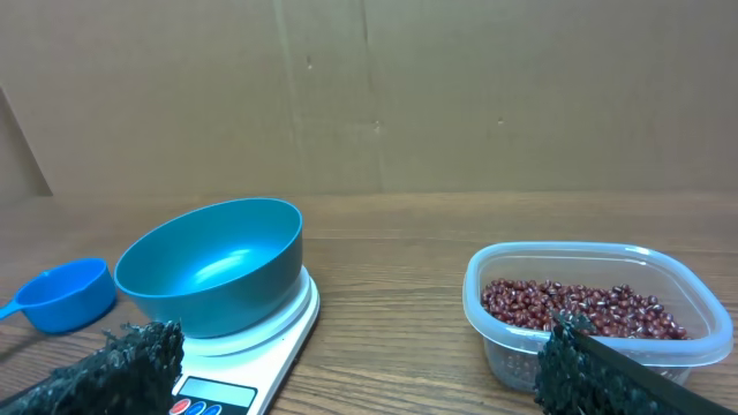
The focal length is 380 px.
Prompt: how far till the fingertips are even with the scale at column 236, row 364
Measure in centimeters. Return JSON.
Response: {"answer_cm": 15.3}

Prompt: Is the fingertip distance to the deep round blue bowl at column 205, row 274 shorter than 71 cm? Return JSON.
Response: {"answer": true}

Prompt: how much do we translate the arm in the plane perpendicular to the gripper's axis to target the scale
Measure in centimeters. Return JSON. Positive means right and up.
Response: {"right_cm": -10.8, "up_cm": -17.7}

Prompt: Say the depth of the small blue scoop. Measure in centimeters. Return JSON.
Response: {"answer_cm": 38.8}

Prompt: How big is the sideways gap from the hand to the small blue scoop, and which way? Measure in centimeters. Return JSON. Positive means right.
Response: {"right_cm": -31.7}

